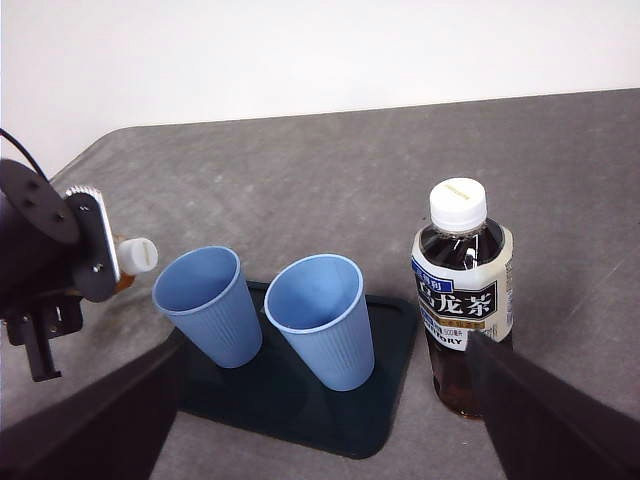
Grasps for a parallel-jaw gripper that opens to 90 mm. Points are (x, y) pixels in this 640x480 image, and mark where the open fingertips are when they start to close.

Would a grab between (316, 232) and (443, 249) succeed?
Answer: No

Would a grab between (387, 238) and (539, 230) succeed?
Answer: Yes

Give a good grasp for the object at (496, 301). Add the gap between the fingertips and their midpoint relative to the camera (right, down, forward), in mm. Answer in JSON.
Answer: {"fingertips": [[389, 232], [539, 237]], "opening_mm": 86, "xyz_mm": [79, -2, 272]}

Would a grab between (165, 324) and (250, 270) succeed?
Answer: Yes

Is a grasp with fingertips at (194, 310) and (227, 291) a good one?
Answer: No

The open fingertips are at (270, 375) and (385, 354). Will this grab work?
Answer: No

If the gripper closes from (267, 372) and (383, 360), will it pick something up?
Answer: No

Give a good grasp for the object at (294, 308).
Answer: [[270, 326], [375, 306]]

